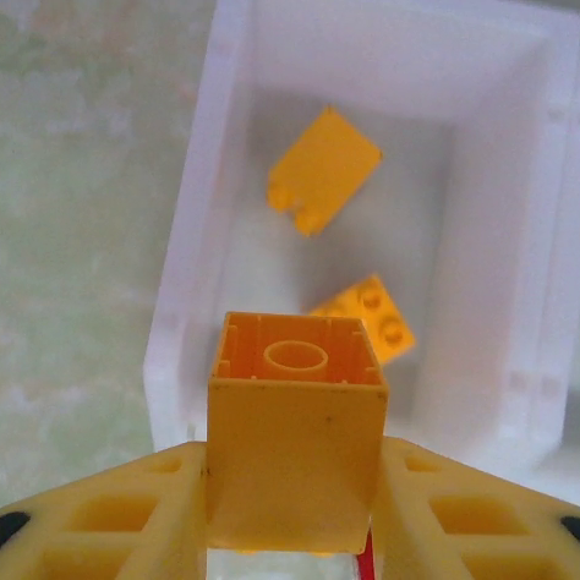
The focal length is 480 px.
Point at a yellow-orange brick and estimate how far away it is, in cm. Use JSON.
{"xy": [297, 408], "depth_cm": 8.2}
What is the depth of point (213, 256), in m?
0.185
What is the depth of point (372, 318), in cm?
18.4
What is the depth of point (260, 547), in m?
0.090
